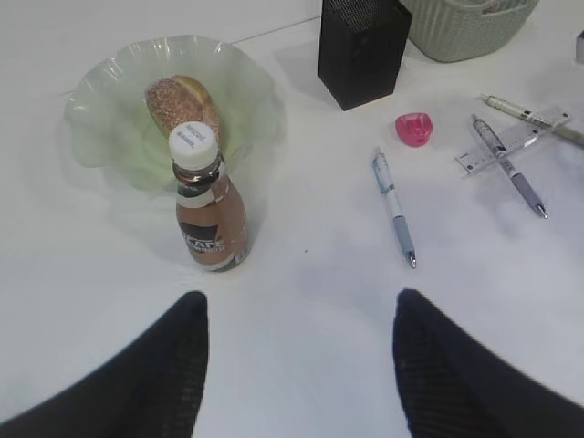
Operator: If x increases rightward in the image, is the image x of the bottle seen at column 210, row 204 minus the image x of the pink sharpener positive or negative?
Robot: Negative
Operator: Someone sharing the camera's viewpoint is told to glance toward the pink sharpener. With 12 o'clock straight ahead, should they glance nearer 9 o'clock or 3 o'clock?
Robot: 3 o'clock
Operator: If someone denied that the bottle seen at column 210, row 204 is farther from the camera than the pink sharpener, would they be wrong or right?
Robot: Right
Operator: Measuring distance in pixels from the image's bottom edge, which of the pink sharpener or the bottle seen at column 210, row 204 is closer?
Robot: The bottle
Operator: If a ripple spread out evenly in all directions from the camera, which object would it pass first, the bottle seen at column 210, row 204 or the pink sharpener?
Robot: The bottle
